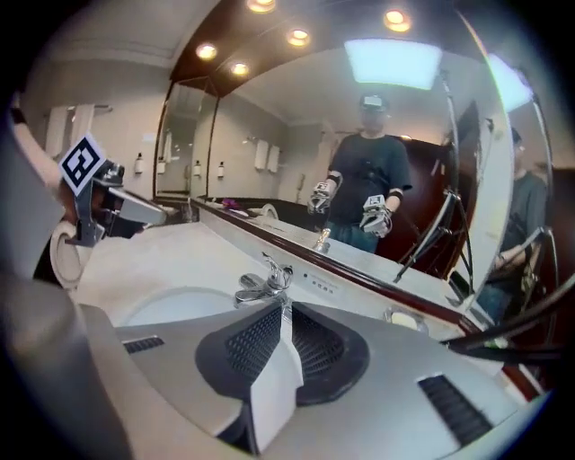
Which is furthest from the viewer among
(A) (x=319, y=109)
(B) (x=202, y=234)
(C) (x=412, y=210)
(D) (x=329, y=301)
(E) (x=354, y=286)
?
(A) (x=319, y=109)

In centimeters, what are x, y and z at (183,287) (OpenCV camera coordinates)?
(-28.5, 15.1, 29.7)

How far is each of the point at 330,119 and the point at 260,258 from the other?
2.097 metres

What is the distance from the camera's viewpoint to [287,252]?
0.396m

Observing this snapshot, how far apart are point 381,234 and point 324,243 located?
276 mm

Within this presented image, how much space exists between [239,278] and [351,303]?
1.057ft

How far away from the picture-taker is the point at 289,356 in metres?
0.203

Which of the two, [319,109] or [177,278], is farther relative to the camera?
[319,109]

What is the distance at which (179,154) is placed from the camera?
950 mm

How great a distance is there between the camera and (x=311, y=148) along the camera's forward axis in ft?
5.564

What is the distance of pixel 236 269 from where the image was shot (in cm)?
43.2

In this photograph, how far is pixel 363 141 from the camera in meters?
0.698

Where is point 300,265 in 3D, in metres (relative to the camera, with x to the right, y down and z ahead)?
(0.033, 0.094, 0.378)

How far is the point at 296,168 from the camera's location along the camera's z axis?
185.3 centimetres

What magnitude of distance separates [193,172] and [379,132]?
156.8cm

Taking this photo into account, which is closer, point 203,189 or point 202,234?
point 202,234

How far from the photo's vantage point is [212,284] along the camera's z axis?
0.341 metres

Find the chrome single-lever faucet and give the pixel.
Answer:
(264,283)
